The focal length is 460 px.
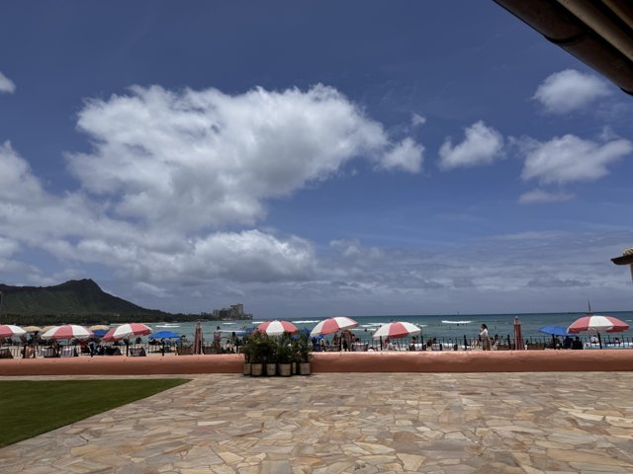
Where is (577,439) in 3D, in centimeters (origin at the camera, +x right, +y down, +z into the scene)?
(394, 307, 694)

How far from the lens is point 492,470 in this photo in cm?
569

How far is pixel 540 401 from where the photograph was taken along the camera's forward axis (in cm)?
996

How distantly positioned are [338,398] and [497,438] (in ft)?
14.4

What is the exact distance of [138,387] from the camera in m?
13.3

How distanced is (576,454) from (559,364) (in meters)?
9.62

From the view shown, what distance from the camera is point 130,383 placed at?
1411 centimetres

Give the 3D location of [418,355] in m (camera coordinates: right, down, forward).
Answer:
(3.46, 4.00, 15.52)

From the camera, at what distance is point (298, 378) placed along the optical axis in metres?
14.4

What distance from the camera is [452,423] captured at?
26.8 feet

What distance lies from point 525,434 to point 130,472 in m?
5.92

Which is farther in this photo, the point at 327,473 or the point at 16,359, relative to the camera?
the point at 16,359

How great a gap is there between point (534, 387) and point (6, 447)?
1145cm

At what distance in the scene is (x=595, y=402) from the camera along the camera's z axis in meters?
9.70

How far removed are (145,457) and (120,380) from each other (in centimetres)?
937

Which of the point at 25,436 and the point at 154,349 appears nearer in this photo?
the point at 25,436

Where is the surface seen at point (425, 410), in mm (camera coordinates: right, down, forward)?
(2212, 3513, 9289)

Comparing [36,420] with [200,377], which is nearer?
[36,420]

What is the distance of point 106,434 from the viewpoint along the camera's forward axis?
7.91m

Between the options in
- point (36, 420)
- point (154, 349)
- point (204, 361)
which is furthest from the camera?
point (154, 349)

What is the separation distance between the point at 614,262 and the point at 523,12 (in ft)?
10.6

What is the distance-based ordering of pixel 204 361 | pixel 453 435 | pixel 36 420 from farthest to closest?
pixel 204 361 → pixel 36 420 → pixel 453 435

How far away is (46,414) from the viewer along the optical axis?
9.62 m
